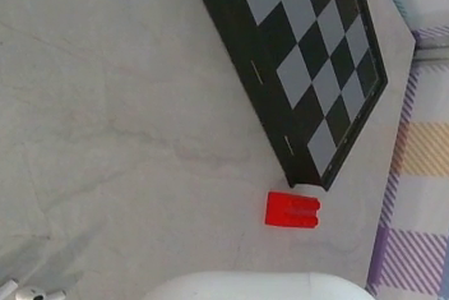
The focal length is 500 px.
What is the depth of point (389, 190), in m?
0.794
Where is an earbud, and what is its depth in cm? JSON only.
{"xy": [29, 299], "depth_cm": 28.5}
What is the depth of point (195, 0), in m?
0.381
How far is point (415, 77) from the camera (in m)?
0.827
